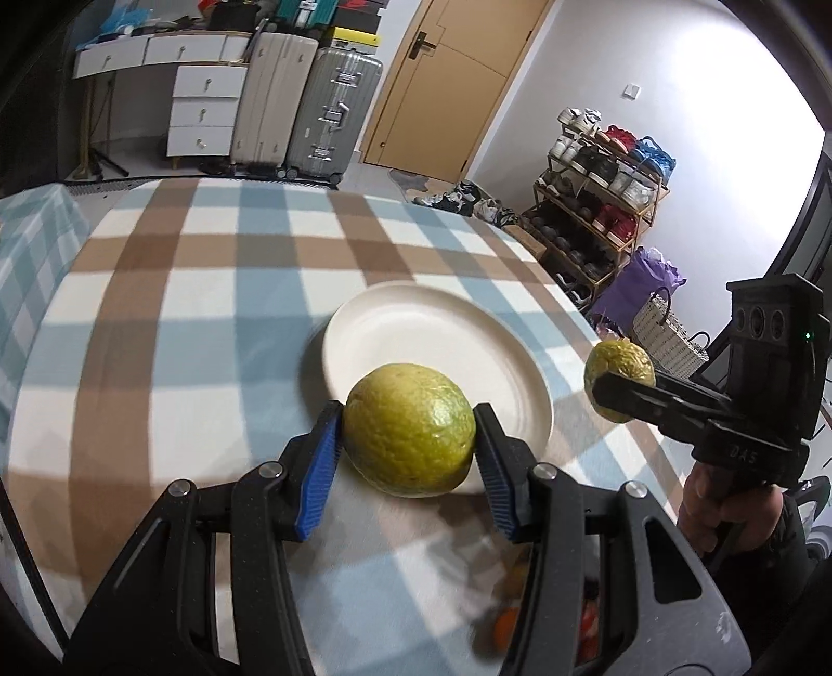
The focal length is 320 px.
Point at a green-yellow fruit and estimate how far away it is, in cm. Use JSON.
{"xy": [408, 423], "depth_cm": 9.8}
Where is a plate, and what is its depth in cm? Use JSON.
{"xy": [394, 322], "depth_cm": 30.0}
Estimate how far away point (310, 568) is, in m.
0.138
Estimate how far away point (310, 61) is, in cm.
109.6
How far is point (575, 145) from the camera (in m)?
1.429
